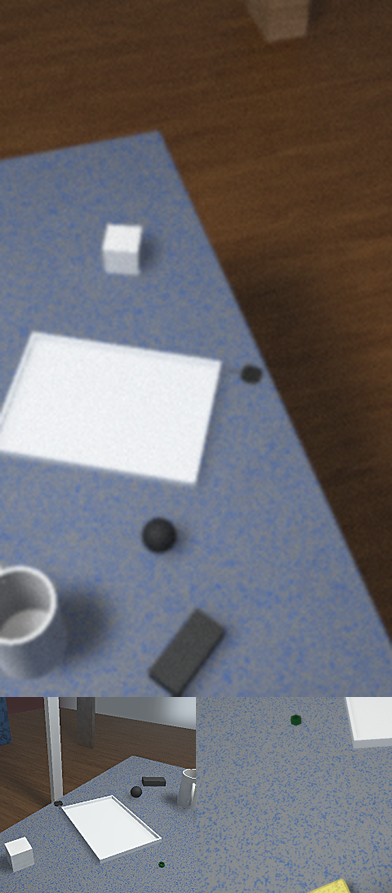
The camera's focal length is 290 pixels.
how much further is the spot at pixel (299, 729) than the spot at pixel (341, 810) from the cam
A rough figure will do. Answer in a sentence. That's about 8 cm.
Judge whether the nut at (295, 719) lies more than 20 cm away from the camera. yes
The spot at pixel (234, 736): more than 27 cm from the lens or not? yes
How far does the camera sit from the spot at pixel (367, 742)? A rough figure will do. Tell me briefly. Around 33 cm.
